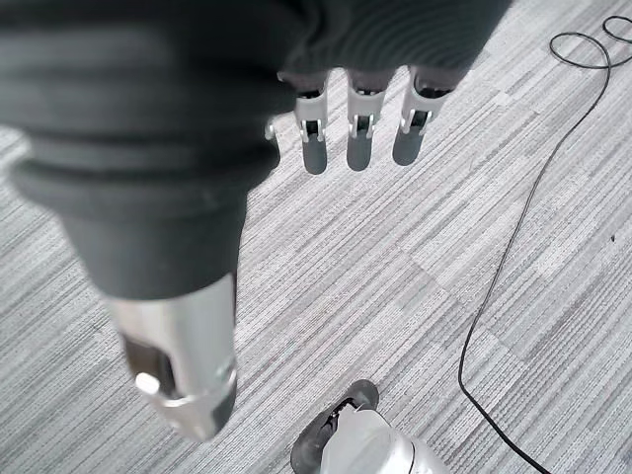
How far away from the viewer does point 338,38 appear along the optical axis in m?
0.067

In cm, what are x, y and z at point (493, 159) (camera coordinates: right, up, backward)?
(42.1, 20.3, -68.6)

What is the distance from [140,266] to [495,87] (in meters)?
0.940

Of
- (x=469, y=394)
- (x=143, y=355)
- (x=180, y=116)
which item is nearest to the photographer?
(x=180, y=116)

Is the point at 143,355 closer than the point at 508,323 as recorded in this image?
Yes

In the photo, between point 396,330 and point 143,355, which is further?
point 396,330

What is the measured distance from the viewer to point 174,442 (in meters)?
0.534

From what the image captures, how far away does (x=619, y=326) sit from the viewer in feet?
1.846

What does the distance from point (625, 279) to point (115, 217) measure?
33.21 inches

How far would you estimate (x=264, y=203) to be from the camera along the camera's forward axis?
67.4 cm

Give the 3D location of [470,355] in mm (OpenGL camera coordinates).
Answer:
(301, -185, -557)

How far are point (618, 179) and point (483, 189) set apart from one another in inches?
11.37

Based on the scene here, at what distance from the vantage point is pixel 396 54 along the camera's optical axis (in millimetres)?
75

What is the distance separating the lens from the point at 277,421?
545 mm

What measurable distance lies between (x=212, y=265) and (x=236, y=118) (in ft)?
0.106

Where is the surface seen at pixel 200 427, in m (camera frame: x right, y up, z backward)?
(-0.030, -0.052, -0.093)

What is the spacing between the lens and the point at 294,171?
2.284 ft

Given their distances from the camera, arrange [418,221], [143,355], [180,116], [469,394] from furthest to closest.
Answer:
[418,221], [469,394], [143,355], [180,116]

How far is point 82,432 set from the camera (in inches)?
21.28

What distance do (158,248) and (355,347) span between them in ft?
1.801

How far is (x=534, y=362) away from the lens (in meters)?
0.548

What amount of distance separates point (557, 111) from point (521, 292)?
46.3 centimetres
